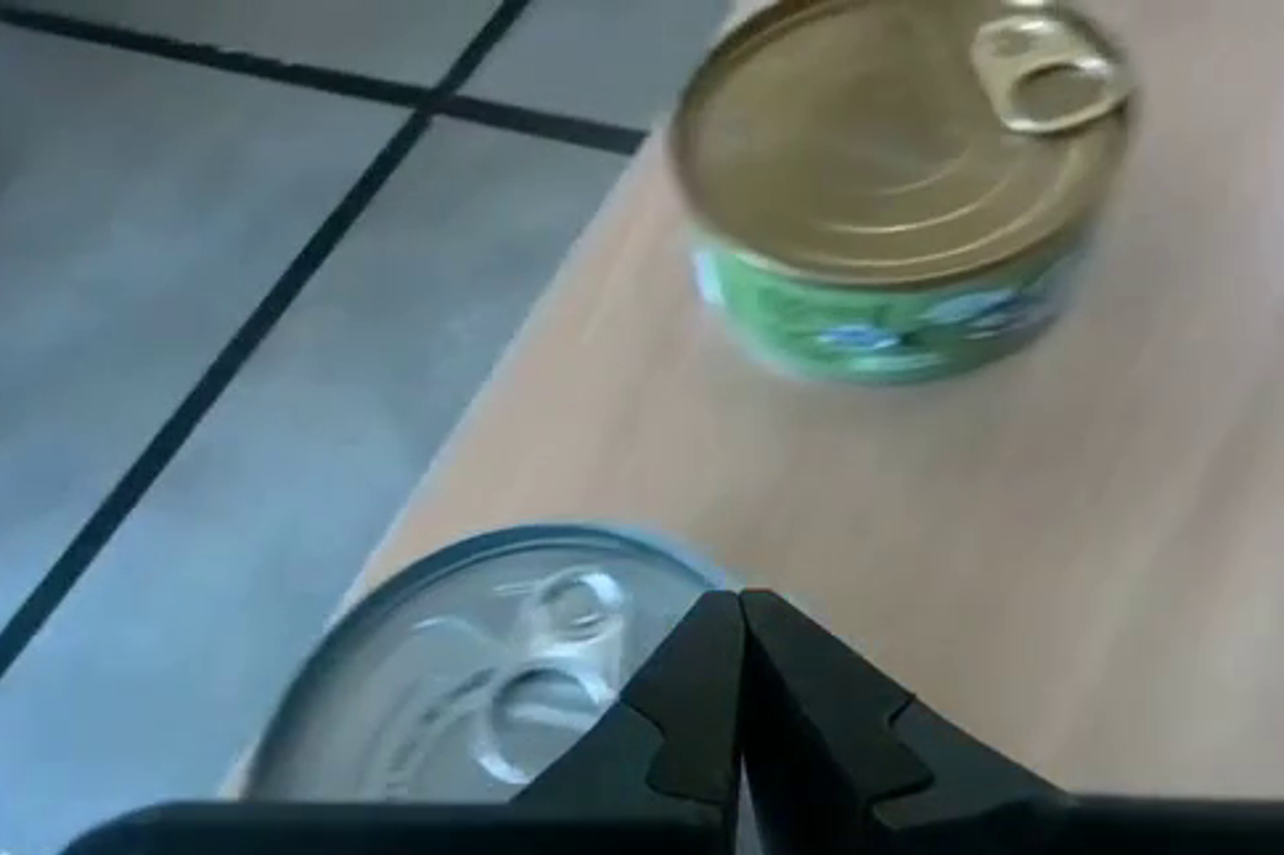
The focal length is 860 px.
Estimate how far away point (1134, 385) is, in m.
0.158
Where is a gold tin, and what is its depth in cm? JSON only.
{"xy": [906, 186], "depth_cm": 15.5}
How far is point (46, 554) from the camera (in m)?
1.542
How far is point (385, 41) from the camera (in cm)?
209.8
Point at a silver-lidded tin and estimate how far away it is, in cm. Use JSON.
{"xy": [480, 694], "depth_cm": 12.8}
